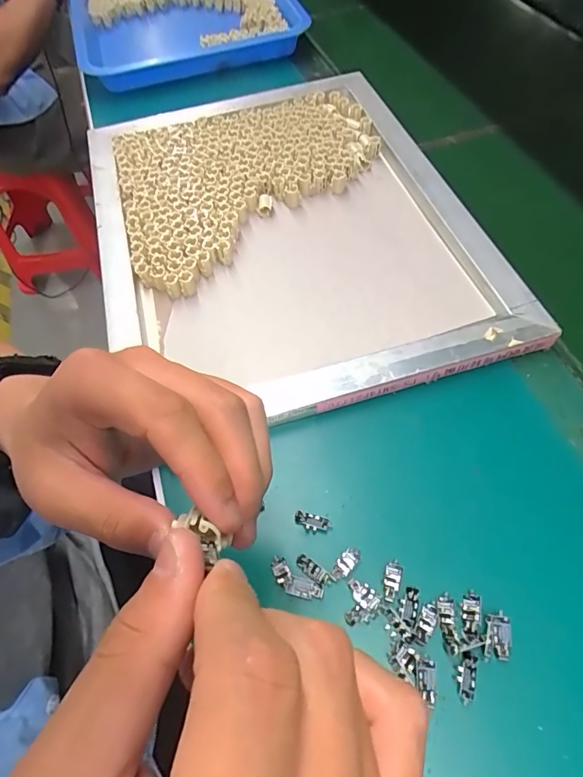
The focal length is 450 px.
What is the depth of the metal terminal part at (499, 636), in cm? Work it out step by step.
Edges: (499, 611), (498, 660)
Actual size: about 3.0 cm
Size in the image = sqrt((499 - 498)^2 + (660 - 611)^2) = 49 px
Distance from the camera = focal length * actual size / size in the image = 450 * 3.0 / 49 = 27.6 cm
